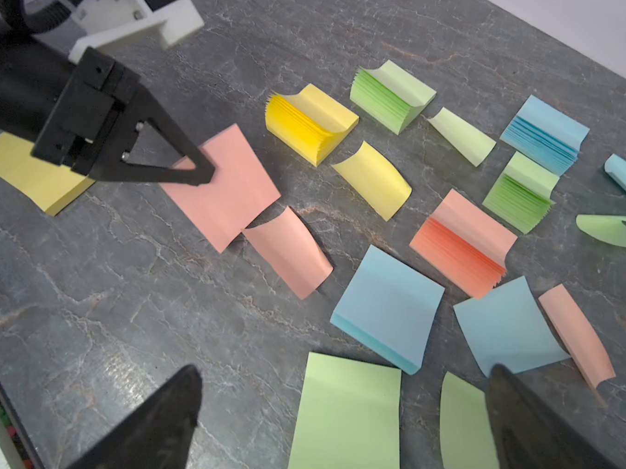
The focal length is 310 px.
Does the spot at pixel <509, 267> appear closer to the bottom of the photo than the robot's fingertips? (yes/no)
no
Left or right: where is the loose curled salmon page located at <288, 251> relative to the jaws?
left
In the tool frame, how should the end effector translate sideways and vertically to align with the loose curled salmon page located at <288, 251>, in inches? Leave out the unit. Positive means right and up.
-2.1, -3.2
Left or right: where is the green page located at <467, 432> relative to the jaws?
right
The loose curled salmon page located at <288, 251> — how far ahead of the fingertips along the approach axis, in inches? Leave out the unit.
7.5
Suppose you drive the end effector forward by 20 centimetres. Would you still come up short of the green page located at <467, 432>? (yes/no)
no
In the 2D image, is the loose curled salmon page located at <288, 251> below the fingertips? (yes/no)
no
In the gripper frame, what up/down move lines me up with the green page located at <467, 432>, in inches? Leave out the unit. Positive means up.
-6.7
